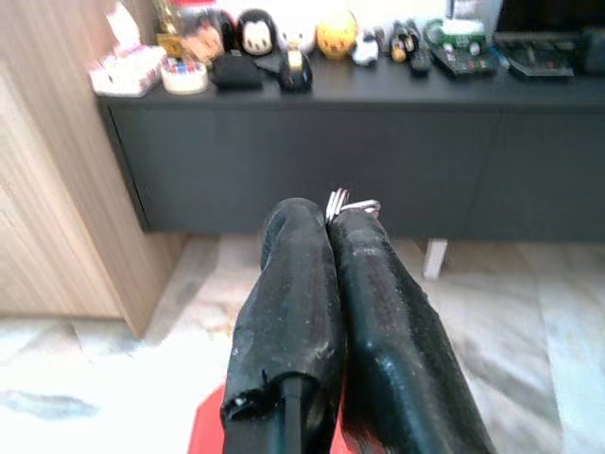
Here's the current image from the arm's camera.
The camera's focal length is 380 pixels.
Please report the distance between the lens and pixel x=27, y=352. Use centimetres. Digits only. 92.7
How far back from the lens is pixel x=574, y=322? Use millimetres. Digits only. 967
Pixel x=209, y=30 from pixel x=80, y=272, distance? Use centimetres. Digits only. 62.0
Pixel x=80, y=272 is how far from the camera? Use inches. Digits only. 31.8
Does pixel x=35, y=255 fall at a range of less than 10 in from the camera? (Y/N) N
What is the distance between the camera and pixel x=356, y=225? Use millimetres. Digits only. 80
